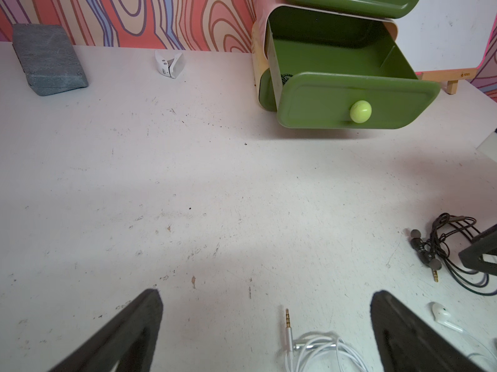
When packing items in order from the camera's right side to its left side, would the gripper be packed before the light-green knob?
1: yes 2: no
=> 2
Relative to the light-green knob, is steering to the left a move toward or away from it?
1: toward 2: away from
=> 2
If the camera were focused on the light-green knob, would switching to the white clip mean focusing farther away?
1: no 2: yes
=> 2
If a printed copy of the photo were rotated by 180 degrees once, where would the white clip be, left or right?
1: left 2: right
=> 2
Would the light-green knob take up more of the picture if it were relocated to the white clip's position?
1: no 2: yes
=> 1
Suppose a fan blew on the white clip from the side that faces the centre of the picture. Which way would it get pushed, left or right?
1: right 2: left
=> 2
